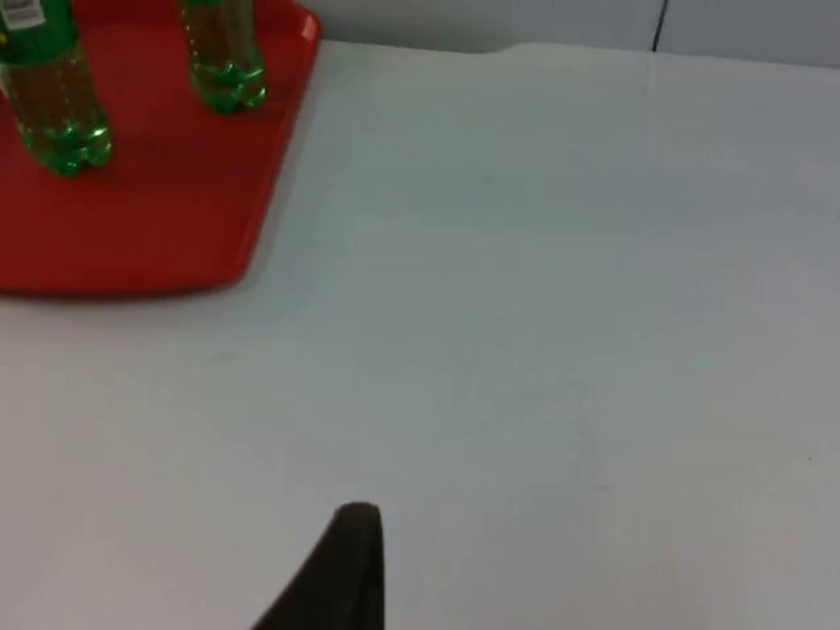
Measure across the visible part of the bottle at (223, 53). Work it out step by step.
Real size ≈ 5.3 cm
Edges: (189, 59), (256, 48)
Size in pixels = sqrt((256 - 189)^2 + (59 - 48)^2) = 68 px
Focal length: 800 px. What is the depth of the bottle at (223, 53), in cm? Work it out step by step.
Distance = focal length * real size / size in pixels = 800 * 5.3 / 68 = 62.4 cm
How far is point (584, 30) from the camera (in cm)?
70.9
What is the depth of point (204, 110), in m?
0.654
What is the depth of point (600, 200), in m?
0.588
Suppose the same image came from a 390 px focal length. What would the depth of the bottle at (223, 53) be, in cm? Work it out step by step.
Distance = focal length * real size / size in pixels = 390 * 5.3 / 68 = 30.4 cm
